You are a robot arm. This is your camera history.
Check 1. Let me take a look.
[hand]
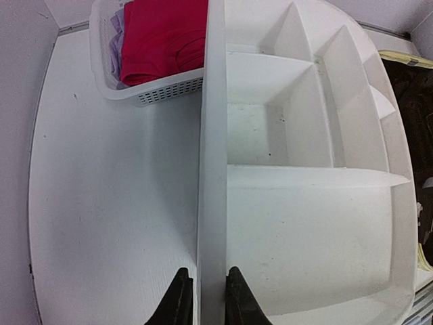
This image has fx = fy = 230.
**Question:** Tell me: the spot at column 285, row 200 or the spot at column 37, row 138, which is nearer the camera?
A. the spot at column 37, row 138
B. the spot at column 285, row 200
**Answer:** B

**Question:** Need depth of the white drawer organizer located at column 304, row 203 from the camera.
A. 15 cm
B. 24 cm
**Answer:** A

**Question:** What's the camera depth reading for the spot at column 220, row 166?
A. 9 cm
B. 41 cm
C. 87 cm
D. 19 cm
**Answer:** A

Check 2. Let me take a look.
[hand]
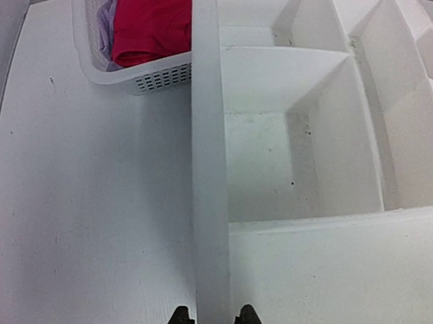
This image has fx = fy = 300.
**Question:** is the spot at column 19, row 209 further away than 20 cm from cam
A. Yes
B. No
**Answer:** A

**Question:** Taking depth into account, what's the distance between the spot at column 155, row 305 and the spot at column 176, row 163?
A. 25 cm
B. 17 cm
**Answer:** B

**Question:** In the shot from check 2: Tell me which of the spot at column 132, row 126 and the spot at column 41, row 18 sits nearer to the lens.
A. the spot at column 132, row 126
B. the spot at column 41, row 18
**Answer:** A

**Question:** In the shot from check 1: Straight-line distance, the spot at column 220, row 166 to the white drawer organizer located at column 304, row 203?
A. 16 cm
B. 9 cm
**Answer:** B

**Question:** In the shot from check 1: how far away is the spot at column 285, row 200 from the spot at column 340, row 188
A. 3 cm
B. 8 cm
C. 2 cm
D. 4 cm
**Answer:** D

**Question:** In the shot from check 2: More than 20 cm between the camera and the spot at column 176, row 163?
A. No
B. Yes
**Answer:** B

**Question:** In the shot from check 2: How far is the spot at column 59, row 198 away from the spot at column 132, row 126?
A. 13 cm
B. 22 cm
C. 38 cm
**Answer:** A

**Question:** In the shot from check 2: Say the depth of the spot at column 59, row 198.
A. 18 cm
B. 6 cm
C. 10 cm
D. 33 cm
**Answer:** D

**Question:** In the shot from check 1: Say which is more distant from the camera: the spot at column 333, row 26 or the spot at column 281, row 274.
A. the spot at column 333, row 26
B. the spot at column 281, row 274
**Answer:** A

